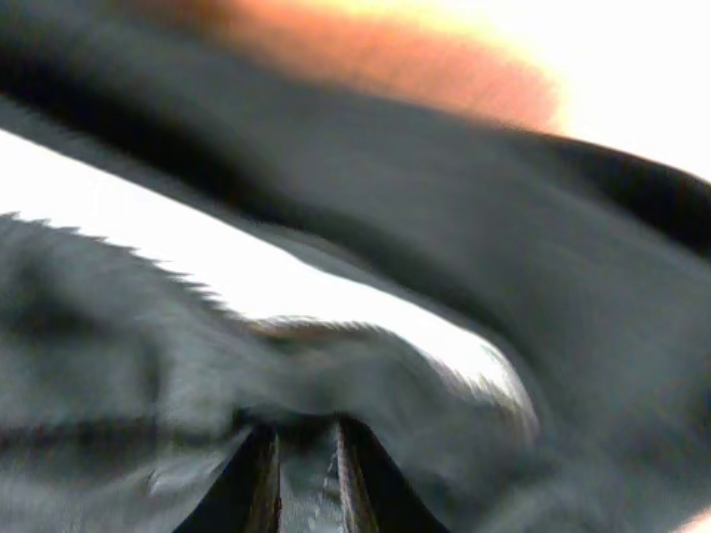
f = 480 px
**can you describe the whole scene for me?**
dark, rumpled fabric fills most of the view, with a bright white strip slanting down from the left towards the right. the tips of two dark gripper fingers poke in at the bottom, and behind the fabric at the top there's a blurry orange-pink patch next to a very bright white area. the whole image is quite blurry.

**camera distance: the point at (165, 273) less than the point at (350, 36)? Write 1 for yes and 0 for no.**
0

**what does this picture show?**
a blurry close-up of dark grey or black fabric with a white strip running across it, and the tips of a dark gripper at the bottom edge.

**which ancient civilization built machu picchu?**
the inca

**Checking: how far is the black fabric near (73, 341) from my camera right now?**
about 10.2 cm

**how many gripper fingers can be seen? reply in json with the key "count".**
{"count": 2}

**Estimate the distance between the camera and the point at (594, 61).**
about 7.2 cm

